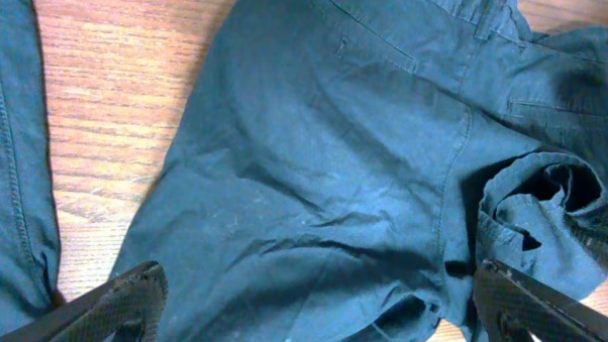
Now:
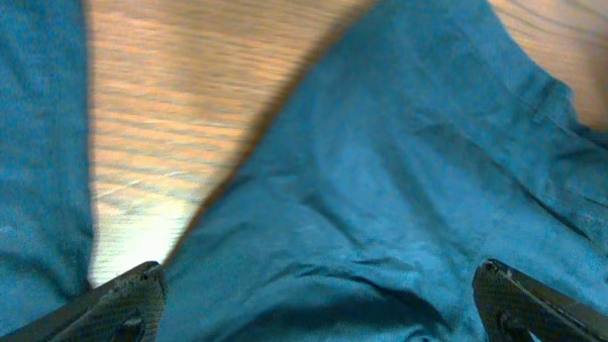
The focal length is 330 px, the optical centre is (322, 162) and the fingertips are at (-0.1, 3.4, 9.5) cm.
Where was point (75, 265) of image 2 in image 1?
[37, 278]
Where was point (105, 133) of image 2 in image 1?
[64, 141]
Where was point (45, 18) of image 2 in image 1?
out of view
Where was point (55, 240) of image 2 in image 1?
[12, 253]
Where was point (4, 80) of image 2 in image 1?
out of view
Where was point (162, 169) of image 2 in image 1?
[124, 174]
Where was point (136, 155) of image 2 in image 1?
[98, 162]
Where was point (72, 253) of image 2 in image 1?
[33, 265]
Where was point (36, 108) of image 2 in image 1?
out of view
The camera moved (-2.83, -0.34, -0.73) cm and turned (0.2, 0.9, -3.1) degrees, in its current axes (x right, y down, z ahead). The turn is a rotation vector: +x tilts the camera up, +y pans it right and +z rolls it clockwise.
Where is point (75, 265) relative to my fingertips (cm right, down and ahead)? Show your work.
In image 1: (37, 278)
Lens distortion: small
With the camera's turn undone = (37, 278) rotated by (-0.2, -0.9, 3.1) degrees = (21, 265)
Parallax in x = 21 - 75 = -54 px
Pixels from centre = 21 - 322 = -301 px
Depth = (focal length * move right - pixels from centre * move ahead) / parallax = (330 * (-2.83) - (-301) * (-0.73)) / (-54) = (-933.9 - 219.73) / (-54) = -1153.63 / (-54) = 21.4 cm
Right of the camera ≈ -16.3 cm
Down from the camera ≈ 6.8 cm
From the fingertips = (right, down, depth) - fingertips = (-16.3, 6.8, 21.4) - (-0.1, 3.4, 9.5) = (-16.2, 3.4, 11.9) cm
Would closing now pinch that exact spot? no
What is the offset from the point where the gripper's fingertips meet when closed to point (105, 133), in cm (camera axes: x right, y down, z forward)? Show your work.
In image 1: (64, 141)
Lens distortion: small
With the camera's turn undone = (64, 141) rotated by (-0.2, -0.9, 3.1) degrees = (57, 128)
Parallax in x = 57 - 105 = -48 px
Pixels from centre = 57 - 322 = -265 px
Depth = (focal length * move right - pixels from centre * move ahead) / parallax = (330 * (-2.83) - (-265) * (-0.73)) / (-48) = (-933.9 - 193.45) / (-48) = -1127.35 / (-48) = 23.5 cm
Right of the camera ≈ -15.7 cm
Down from the camera ≈ -2.1 cm
From the fingertips = (right, down, depth) - fingertips = (-15.7, -2.1, 23.5) - (-0.1, 3.4, 9.5) = (-15.6, -5.5, 14.0) cm
Would closing now pinch that exact spot? no
